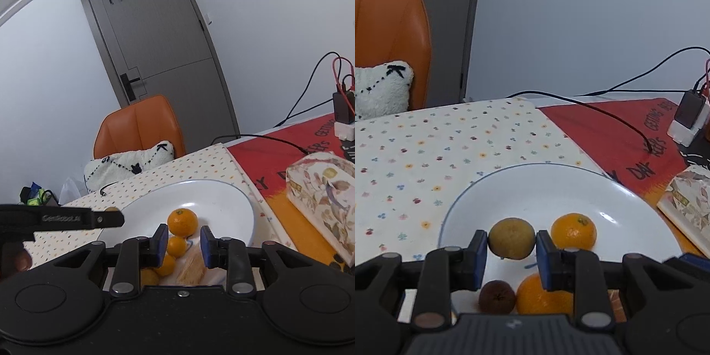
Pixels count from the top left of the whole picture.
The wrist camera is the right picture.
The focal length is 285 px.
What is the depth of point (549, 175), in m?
0.28
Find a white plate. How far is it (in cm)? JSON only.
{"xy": [631, 220], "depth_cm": 25.9}
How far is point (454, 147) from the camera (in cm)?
34.4
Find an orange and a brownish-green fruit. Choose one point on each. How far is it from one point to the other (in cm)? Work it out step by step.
Orange: at (573, 232), depth: about 22.4 cm
Brownish-green fruit: at (511, 237), depth: about 15.1 cm
Offset across the image: about 5.2 cm
Depth offset = 22.4 - 15.1 = 7.3 cm
Distance = sqrt(offset across the image^2 + depth offset^2) = sqrt(5.2^2 + 7.3^2) = 9.0 cm
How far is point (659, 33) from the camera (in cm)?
67.5
